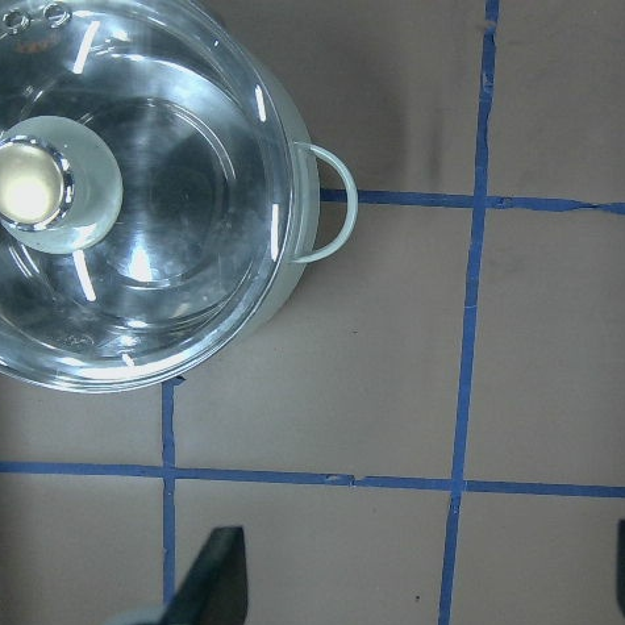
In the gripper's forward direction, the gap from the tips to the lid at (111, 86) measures 226 mm.
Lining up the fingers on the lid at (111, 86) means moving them 177 mm to the left and 178 mm up.
